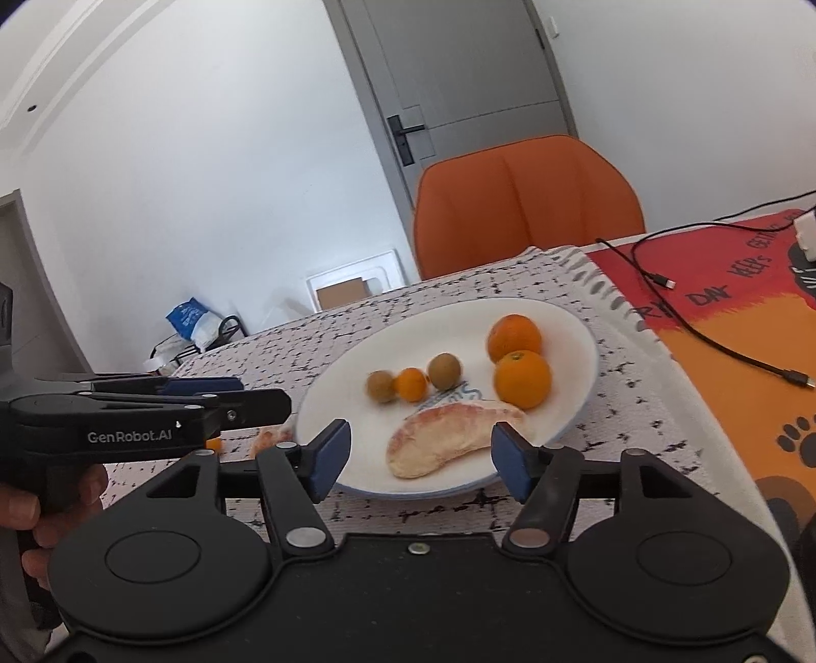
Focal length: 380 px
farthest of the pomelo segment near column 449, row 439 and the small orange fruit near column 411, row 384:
The small orange fruit
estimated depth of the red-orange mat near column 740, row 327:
23 cm
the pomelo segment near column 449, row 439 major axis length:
8 cm
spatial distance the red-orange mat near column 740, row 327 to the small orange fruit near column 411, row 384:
27 cm
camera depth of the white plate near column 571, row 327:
24 cm
